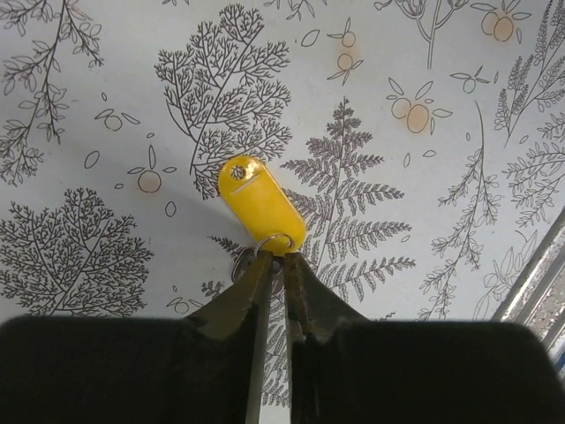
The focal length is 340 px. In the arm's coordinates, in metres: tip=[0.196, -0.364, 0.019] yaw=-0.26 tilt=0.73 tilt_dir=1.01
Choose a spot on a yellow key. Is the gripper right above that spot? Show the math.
Yellow key: pixel (260, 206)
Where the gripper would land: (271, 254)
Offset right in the image: about -0.006 m
Offset up in the image: about 0.023 m
Image right, in the arm's axes = (cos(yaw), sin(yaw)) = (cos(-0.26), sin(-0.26)) = (0.966, -0.257)
Image up, in the arm's axes = (-sin(yaw), cos(yaw)) = (0.257, 0.966)
Move = offset right * image right + offset up * image up = -0.006 * (0.966, -0.257) + 0.023 * (0.257, 0.966) = (0.000, 0.024) m
Target = tip + move = (0.196, -0.364) + (0.000, 0.024) = (0.196, -0.340) m
Distance to move = sqrt(0.000^2 + 0.024^2) = 0.024 m
Lined up (within 0.02 m)? 0.024 >= 0.02, so no
